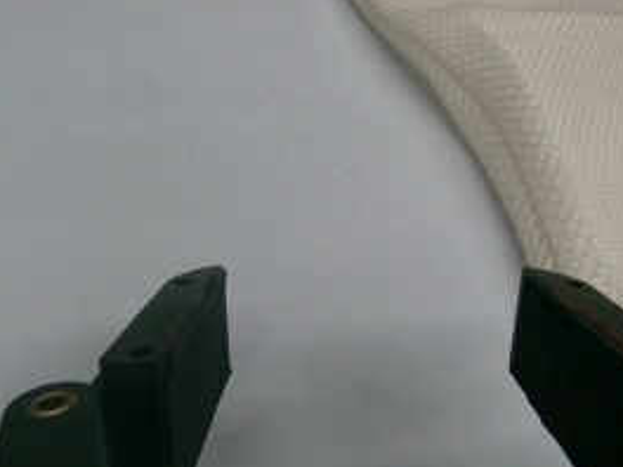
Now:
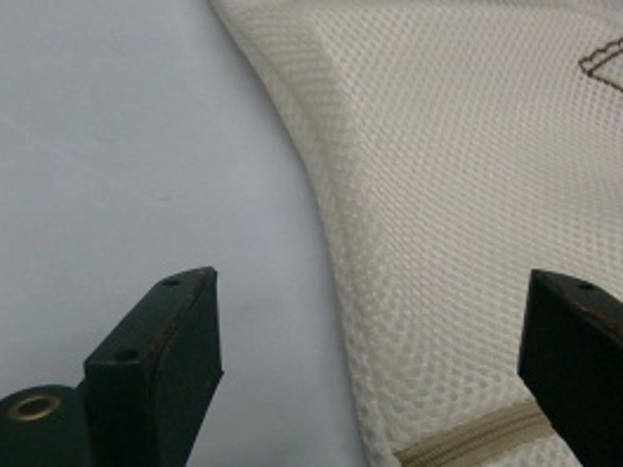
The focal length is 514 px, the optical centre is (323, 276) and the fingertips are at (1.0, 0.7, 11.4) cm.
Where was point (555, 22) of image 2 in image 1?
out of view
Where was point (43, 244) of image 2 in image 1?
[246, 199]
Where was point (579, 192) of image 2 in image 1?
out of view
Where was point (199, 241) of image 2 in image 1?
[384, 209]
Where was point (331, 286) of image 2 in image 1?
[515, 256]
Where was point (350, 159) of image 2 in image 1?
[543, 147]
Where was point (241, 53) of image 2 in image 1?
[395, 49]
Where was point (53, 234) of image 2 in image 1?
[253, 192]
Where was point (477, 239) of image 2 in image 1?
out of view
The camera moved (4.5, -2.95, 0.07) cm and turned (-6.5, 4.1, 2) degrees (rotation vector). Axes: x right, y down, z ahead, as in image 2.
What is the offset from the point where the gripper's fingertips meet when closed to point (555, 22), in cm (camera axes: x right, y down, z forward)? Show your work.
In image 1: out of view, so can't triangulate
Depth ≈ 25.4 cm
Right of the camera ≈ 11.6 cm
Down from the camera ≈ -12.7 cm
From the fingertips = (right, down, depth) - fingertips = (11.6, -12.7, 25.4) - (1.0, 0.7, 11.4) = (10.6, -13.4, 14.0) cm
Between the fingers? no
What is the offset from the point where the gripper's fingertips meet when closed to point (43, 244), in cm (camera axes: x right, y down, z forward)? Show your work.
In image 1: (246, 199)
Lens distortion: small
With the camera's turn undone = (246, 199) rotated by (6.5, -4.1, -2) degrees = (202, 140)
Shift in x = 202 - 43 = 159 px
Pixels from centre = 202 - 323 = -121 px
Depth = (focal length * move right - pixels from centre * move ahead) / shift = (514 * 4.5 - (-121) * 0.07) / 159 = (2313 - (-8.47)) / 159 = 2321.47 / 159 = 14.6 cm
Right of the camera = (x - centre x) * depth / focal length = (43 - 323) * 14.6 / 514 = -8.0 cm
Down from the camera = (y - centre y) * depth / focal length = (244 - 276) * 14.6 / 514 = -0.9 cm
From the fingertips = (right, down, depth) - fingertips = (-8.0, -0.9, 14.6) - (1.0, 0.7, 11.4) = (-9.0, -1.6, 3.2) cm
Between the fingers? no
